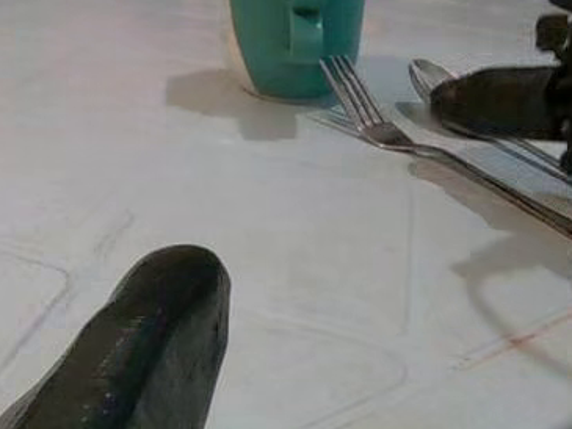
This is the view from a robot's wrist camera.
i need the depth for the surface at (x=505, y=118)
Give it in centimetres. The depth is 26.2 centimetres.
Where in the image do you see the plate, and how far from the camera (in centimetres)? I can't find the plate in this picture.
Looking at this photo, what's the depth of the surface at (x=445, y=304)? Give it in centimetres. 20.4 centimetres.
